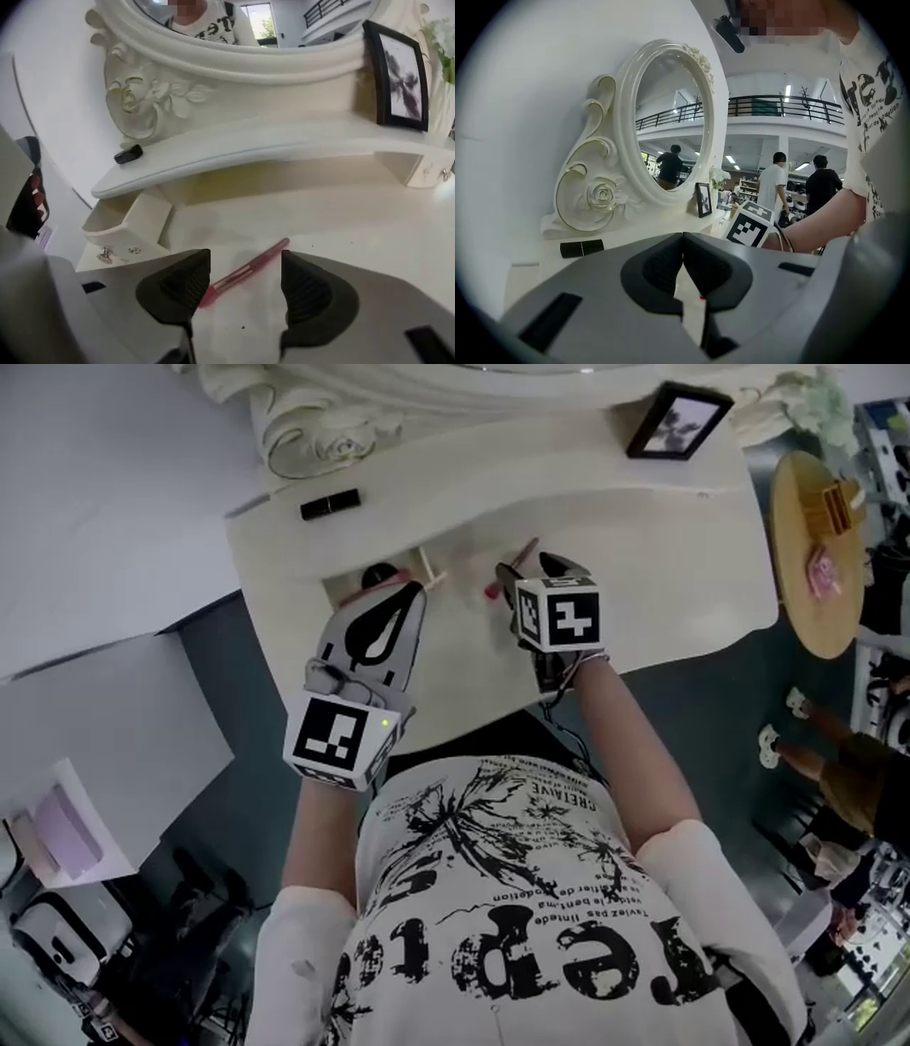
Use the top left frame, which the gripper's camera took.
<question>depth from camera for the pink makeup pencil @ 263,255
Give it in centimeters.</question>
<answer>around 12.2 centimeters</answer>
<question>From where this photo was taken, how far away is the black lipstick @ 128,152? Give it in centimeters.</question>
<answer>around 20.7 centimeters</answer>
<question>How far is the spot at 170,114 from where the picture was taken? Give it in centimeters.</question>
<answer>around 21.0 centimeters</answer>
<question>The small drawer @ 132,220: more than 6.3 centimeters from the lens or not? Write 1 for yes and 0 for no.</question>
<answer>1</answer>
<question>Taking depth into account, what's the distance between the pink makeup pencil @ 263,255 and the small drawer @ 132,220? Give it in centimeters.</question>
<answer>around 14.8 centimeters</answer>
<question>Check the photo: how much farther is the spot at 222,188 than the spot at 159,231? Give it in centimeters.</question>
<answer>around 5.7 centimeters</answer>
